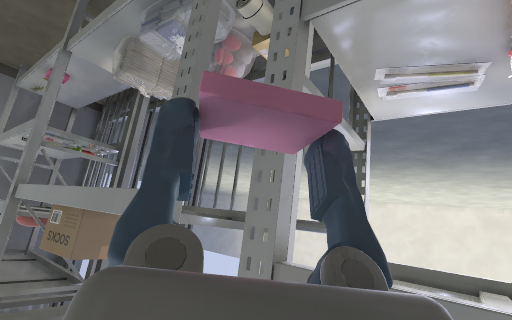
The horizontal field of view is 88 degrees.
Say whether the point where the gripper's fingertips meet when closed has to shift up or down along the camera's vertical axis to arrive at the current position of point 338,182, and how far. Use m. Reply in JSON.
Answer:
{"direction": "down", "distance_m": 0.020}

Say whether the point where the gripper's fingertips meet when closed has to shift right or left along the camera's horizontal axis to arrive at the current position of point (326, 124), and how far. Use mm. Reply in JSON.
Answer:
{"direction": "right", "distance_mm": 26}

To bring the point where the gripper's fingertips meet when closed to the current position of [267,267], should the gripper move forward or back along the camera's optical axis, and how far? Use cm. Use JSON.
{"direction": "forward", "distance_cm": 21.4}

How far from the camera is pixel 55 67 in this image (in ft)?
3.913

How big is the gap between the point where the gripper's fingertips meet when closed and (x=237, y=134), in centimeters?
0.9

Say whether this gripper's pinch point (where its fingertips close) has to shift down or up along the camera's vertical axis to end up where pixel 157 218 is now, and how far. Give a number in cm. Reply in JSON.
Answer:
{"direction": "down", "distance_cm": 2.7}

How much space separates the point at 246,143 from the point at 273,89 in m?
0.047

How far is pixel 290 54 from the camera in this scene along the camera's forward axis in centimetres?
41.3

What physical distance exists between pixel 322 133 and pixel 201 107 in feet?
0.161

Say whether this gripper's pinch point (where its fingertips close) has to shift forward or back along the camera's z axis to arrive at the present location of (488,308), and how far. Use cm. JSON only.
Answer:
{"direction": "forward", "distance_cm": 9.7}

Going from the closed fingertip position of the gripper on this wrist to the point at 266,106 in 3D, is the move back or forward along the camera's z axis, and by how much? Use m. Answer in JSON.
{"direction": "back", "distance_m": 0.031}

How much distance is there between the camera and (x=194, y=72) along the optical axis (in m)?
0.497

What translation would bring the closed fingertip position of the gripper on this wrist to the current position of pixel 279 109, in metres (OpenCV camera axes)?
(0.008, -0.006, -0.030)

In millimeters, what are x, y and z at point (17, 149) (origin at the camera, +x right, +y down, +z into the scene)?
(-1950, -86, 2166)

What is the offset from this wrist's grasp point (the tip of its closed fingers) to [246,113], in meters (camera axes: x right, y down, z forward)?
(-0.003, -0.006, -0.024)

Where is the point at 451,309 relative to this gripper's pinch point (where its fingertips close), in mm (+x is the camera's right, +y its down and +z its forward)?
(167, 140, 104)

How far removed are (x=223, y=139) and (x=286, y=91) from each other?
0.166 feet

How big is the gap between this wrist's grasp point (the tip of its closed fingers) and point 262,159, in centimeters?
26.7

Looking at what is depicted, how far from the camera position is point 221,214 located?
36.27 inches

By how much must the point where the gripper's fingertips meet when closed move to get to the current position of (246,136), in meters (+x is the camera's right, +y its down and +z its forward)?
(-0.004, 0.001, 0.002)
